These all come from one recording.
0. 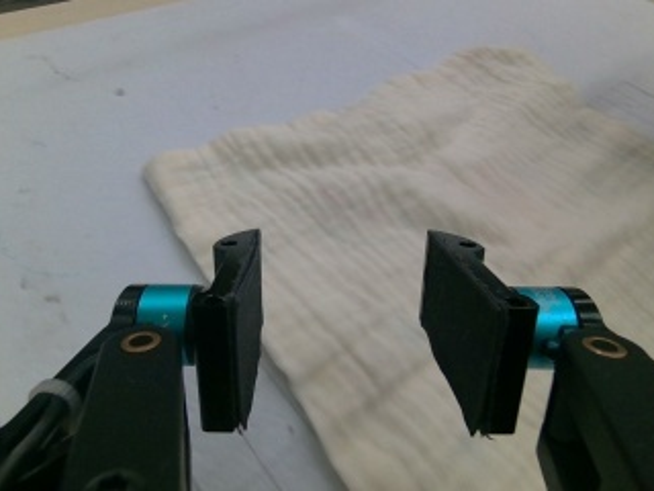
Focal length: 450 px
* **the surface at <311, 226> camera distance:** 20.6 cm
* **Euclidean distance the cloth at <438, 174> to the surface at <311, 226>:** 8.1 cm
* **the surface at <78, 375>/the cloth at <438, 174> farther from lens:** the cloth at <438, 174>
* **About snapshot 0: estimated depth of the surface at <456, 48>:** 34.0 cm
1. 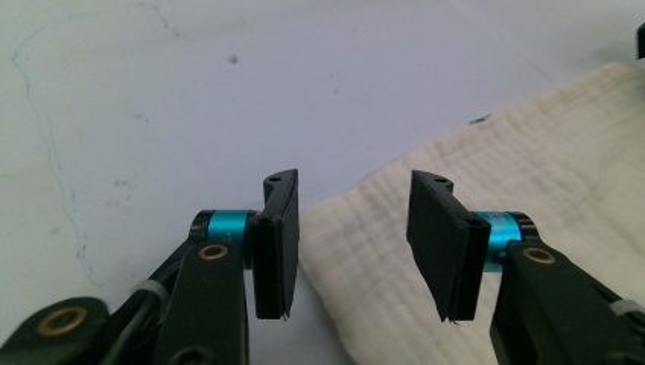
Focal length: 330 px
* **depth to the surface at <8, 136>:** 13.4 cm
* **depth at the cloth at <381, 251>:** 13.6 cm
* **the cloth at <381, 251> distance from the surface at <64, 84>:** 16.3 cm
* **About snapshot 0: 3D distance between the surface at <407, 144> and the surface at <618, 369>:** 20.6 cm
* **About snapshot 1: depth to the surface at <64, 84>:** 15.3 cm
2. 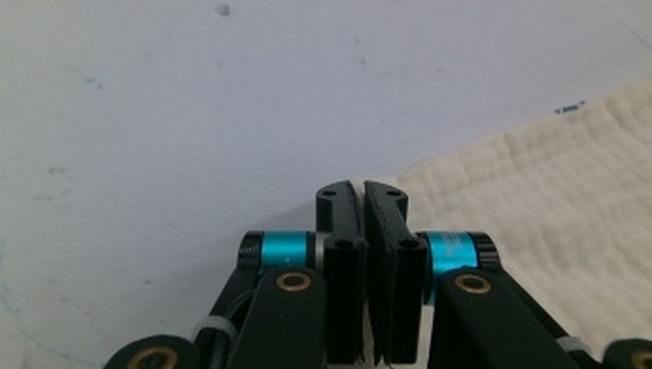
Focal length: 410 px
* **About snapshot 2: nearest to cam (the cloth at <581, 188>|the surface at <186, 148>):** the surface at <186, 148>
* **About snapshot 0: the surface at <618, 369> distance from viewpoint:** 6.4 cm
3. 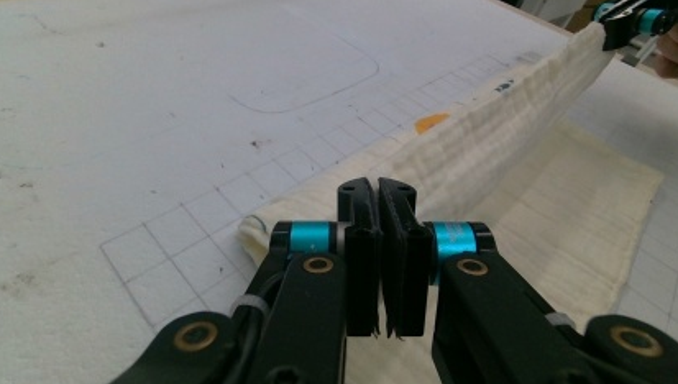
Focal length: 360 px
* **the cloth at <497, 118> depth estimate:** 20.4 cm
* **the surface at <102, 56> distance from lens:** 25.5 cm
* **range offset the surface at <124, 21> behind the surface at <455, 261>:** 22.1 cm
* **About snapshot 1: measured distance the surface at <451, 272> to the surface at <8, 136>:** 17.3 cm
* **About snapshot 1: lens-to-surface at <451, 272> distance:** 7.6 cm
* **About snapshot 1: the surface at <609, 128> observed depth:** 20.9 cm
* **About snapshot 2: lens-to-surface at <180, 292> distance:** 10.5 cm
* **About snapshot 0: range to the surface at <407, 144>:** 25.6 cm
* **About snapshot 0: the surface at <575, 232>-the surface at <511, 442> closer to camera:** the surface at <511, 442>
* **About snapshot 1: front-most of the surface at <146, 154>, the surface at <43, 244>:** the surface at <43, 244>
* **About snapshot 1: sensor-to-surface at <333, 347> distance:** 11.4 cm
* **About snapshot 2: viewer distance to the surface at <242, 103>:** 14.2 cm
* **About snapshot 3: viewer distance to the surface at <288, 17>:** 36.0 cm
